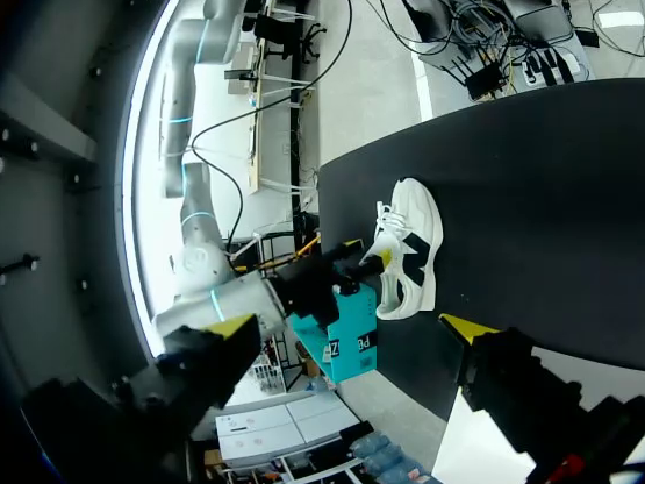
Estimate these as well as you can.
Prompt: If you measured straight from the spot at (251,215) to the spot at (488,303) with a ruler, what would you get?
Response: 3.23 m

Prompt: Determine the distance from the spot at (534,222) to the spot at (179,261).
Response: 0.55 m

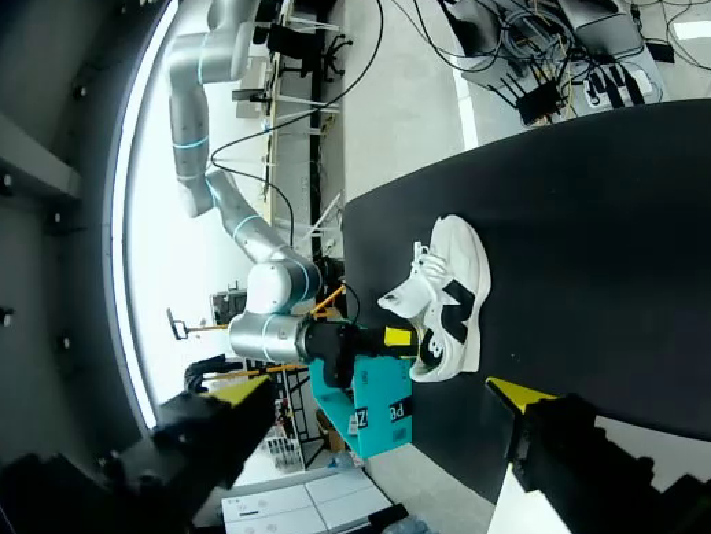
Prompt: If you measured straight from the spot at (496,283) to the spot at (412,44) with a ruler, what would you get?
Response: 2.07 m

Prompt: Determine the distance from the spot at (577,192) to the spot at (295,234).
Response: 3.30 m

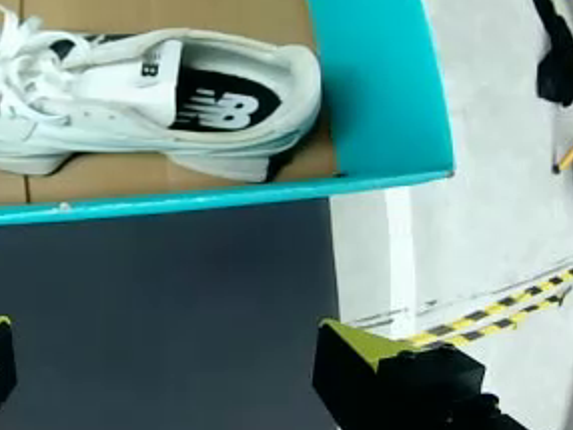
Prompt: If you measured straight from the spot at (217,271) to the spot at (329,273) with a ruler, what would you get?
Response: 0.10 m

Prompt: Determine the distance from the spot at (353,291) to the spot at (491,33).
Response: 1.11 m

